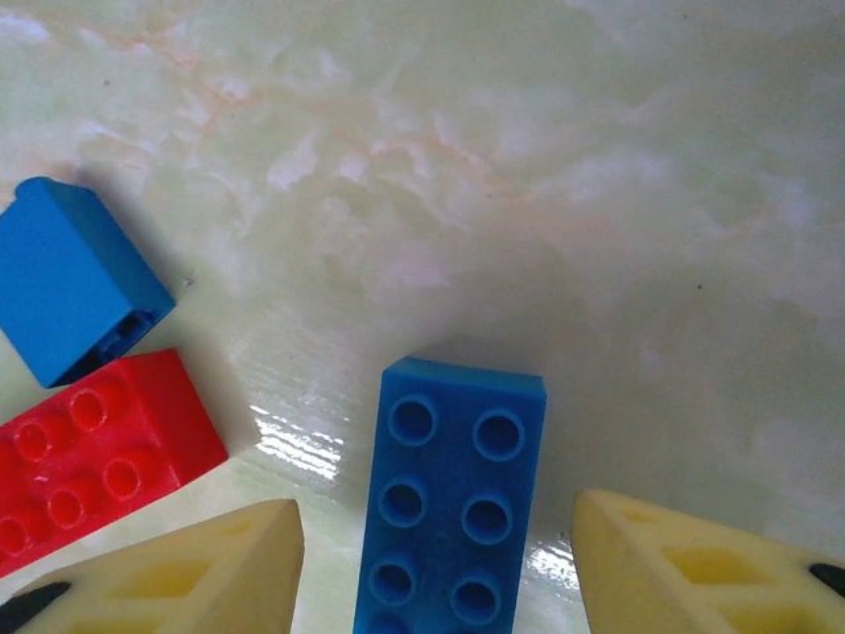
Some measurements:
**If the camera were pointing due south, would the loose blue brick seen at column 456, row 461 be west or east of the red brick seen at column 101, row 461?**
west

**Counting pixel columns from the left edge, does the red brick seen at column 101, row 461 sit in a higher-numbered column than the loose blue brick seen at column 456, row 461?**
no

